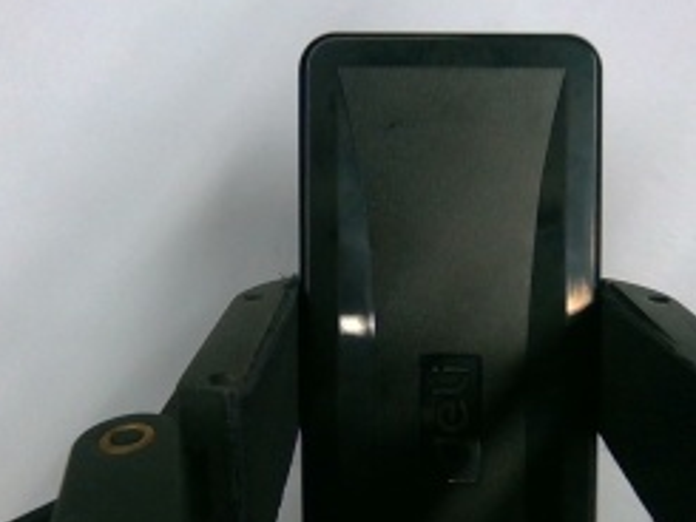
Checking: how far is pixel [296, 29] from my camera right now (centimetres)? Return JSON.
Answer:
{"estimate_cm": 18.0}
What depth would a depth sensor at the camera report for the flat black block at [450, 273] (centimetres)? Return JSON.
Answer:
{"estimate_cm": 8.5}
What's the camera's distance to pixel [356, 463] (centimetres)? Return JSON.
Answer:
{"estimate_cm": 8.3}
